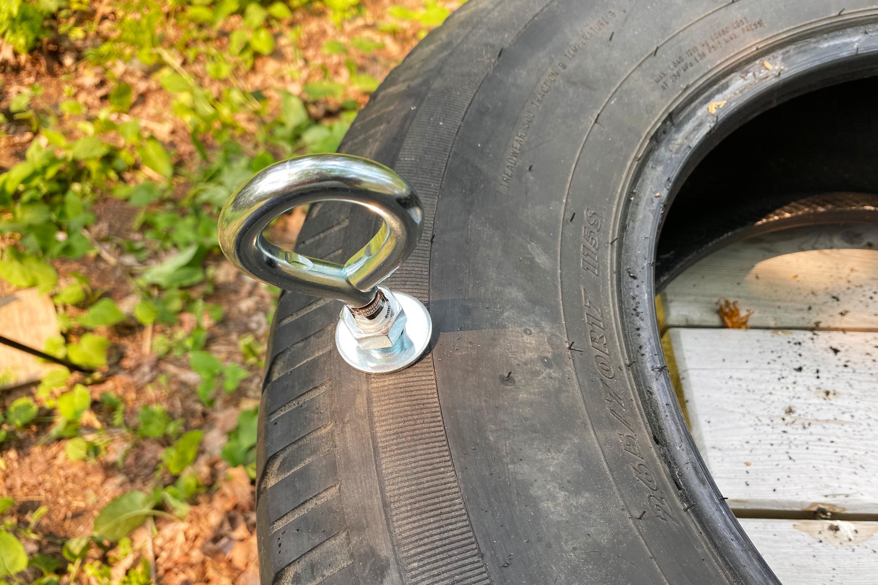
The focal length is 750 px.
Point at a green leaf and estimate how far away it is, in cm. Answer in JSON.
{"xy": [123, 515], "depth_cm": 52.4}
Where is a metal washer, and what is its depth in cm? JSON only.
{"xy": [398, 350], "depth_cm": 34.7}
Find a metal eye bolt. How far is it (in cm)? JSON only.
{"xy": [354, 280], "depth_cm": 30.5}
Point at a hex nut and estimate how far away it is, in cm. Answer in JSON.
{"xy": [376, 325], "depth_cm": 33.4}
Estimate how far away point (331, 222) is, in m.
0.41
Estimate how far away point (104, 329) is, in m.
0.62
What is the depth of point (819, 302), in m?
0.51
